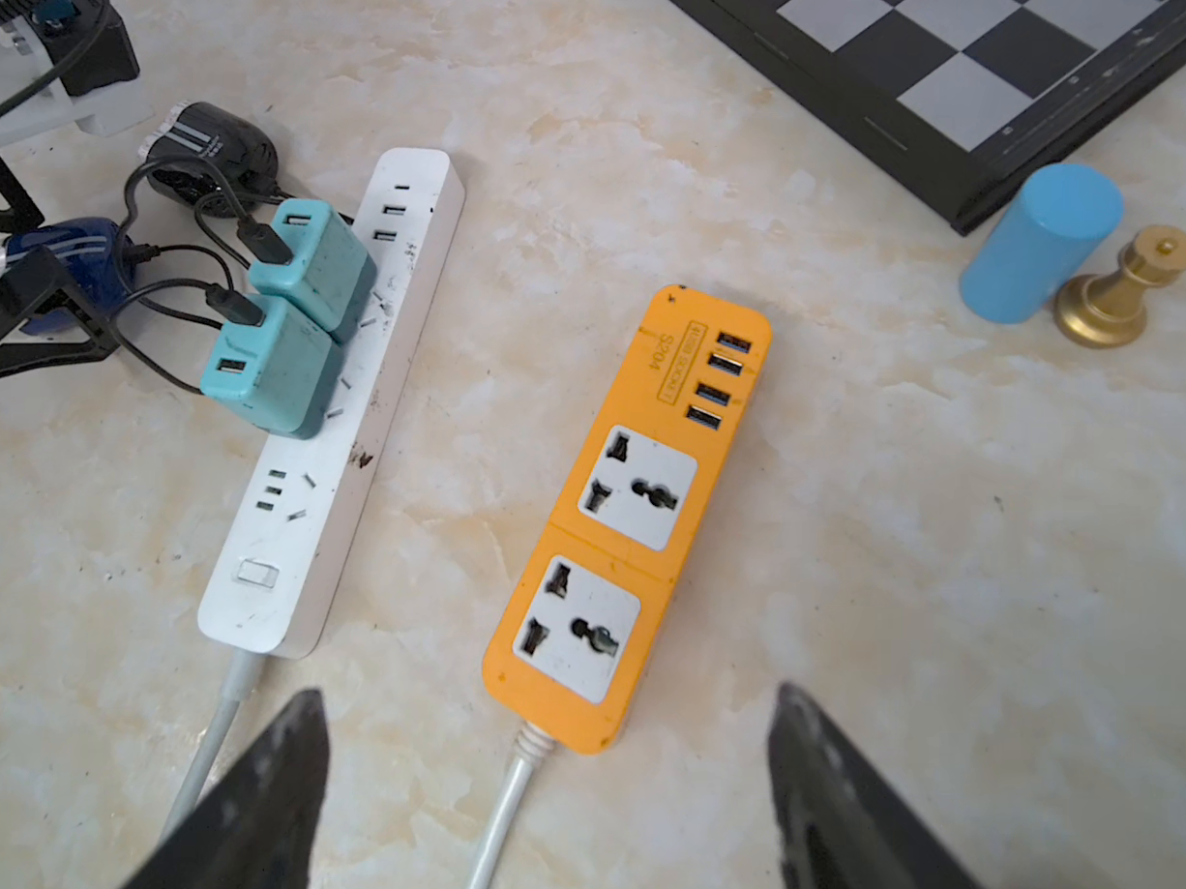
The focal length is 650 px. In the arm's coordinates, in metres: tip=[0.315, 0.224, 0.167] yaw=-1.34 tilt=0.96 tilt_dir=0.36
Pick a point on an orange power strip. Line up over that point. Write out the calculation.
Orange power strip: at (571, 648)
Spot straight below the gripper: (617, 737)
Gap right in the image ~ -0.015 m
Gap up in the image ~ 0.024 m
Image right, in the arm's axes = (cos(yaw), sin(yaw)) = (cos(-1.34), sin(-1.34)) = (0.229, -0.973)
Image up, in the arm's axes = (-sin(yaw), cos(yaw)) = (0.973, 0.229)
Move = gap right * image right + gap up * image up = -0.015 * (0.229, -0.973) + 0.024 * (0.973, 0.229) = (0.020, 0.020) m
New position = tip + move = (0.315, 0.224) + (0.020, 0.020) = (0.335, 0.244) m
Distance to move = sqrt(0.020**2 + 0.020**2) = 0.028 m
Lined up to begin with (within 0.02 m)? 0.028 >= 0.02, so no
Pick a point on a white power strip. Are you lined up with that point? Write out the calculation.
White power strip: at (268, 596)
Spot straight below the gripper: (617, 737)
Gap right in the image ~ -0.132 m
Gap up in the image ~ 0.042 m
Image right, in the arm's axes = (cos(yaw), sin(yaw)) = (cos(-1.34), sin(-1.34)) = (0.229, -0.973)
Image up, in the arm's axes = (-sin(yaw), cos(yaw)) = (0.973, 0.229)
Move = gap right * image right + gap up * image up = -0.132 * (0.229, -0.973) + 0.042 * (0.973, 0.229) = (0.011, 0.138) m
New position = tip + move = (0.315, 0.224) + (0.011, 0.138) = (0.326, 0.362) m
Distance to move = sqrt(0.011**2 + 0.138**2) = 0.138 m
Lined up (within 0.02 m)? 0.138 >= 0.02, so no
